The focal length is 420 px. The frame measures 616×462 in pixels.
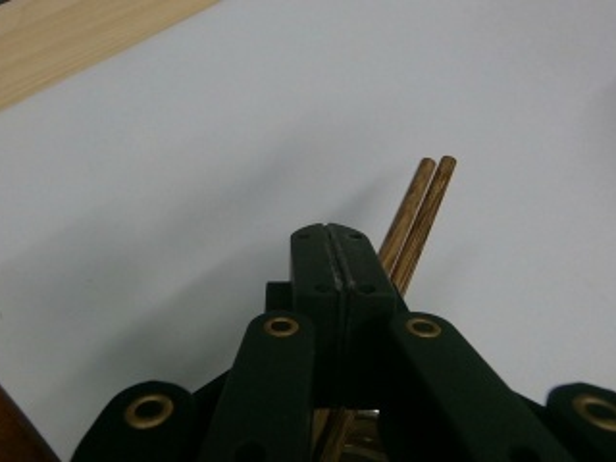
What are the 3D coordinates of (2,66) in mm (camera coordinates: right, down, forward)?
(-154, -83, 202)

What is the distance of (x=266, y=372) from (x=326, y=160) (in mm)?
138

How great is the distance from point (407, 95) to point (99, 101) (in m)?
0.145

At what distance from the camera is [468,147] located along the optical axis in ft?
0.651

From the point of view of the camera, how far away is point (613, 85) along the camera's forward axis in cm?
22.4

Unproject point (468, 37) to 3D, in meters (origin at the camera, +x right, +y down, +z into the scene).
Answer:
(0.086, -0.104, 0.227)

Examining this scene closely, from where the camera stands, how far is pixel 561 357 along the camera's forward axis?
165 millimetres

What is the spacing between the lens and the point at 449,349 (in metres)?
0.068

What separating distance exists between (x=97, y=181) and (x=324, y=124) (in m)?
0.103

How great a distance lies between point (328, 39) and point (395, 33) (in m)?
0.037

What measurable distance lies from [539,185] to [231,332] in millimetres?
152

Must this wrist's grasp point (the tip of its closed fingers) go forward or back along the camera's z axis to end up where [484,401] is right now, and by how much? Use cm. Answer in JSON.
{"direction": "back", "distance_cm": 5.7}

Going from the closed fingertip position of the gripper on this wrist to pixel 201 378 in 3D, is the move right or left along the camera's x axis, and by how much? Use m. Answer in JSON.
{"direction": "left", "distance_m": 0.042}

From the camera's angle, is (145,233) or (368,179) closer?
(145,233)

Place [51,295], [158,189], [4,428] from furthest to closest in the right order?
1. [158,189]
2. [51,295]
3. [4,428]

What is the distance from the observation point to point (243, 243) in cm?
16.8

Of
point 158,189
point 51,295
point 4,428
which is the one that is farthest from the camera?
point 158,189

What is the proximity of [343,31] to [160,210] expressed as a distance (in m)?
0.133

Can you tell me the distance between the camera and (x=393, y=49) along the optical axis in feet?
0.712

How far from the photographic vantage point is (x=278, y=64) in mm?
205

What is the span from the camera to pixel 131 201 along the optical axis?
17.0cm

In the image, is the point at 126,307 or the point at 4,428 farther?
the point at 126,307

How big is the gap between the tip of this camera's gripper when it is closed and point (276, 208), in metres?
0.066

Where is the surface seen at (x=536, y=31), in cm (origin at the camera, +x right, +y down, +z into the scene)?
(12.5, -10.9, 23.4)

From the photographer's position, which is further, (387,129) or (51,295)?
(387,129)

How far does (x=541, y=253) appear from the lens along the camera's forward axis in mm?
181

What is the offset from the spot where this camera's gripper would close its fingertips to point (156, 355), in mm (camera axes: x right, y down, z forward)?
(-59, 37, 35)
